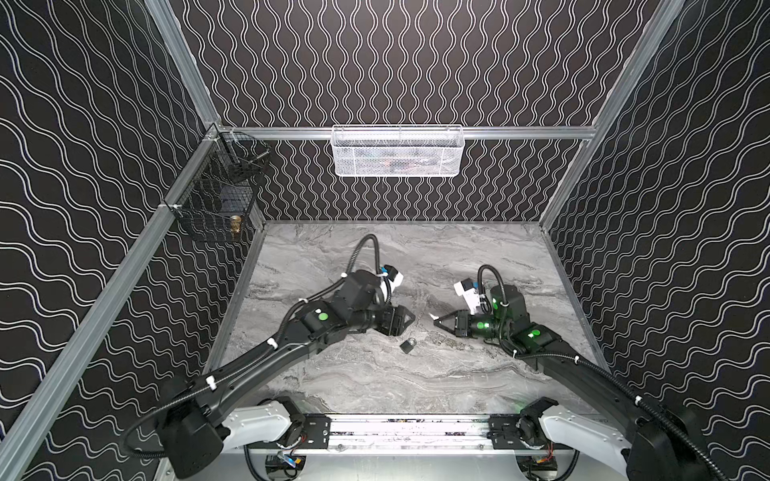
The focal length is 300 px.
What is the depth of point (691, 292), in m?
0.640
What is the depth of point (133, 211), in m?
0.633
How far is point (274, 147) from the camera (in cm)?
101.1
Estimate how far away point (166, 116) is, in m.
0.739
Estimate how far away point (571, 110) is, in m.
0.911
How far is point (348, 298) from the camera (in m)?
0.561
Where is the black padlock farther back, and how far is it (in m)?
(407, 346), 0.895 m
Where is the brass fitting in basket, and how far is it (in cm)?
(235, 219), 82.6 cm
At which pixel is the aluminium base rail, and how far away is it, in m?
(348, 433), 0.769 m
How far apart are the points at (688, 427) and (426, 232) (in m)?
0.883
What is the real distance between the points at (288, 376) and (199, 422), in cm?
48.3
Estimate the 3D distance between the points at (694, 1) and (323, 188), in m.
1.083
